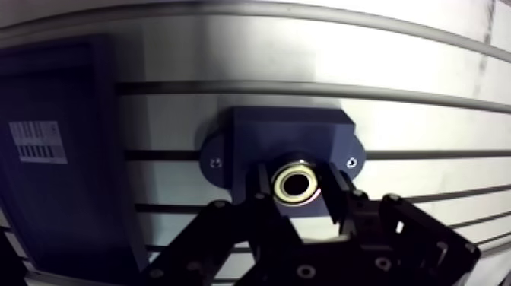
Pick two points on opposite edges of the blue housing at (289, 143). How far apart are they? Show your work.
Actual size ≈ 10.2 cm
Edge pixels: (200, 163), (354, 129)
Size in pixels = √((354 − 200)² + (163 − 129)²) = 158 px
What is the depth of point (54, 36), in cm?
15.4
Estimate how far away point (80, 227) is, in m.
0.224
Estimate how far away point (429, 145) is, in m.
0.210
